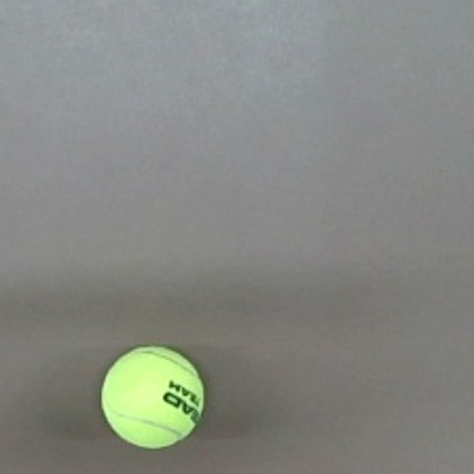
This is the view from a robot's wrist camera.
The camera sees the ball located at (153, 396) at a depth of 19 in.
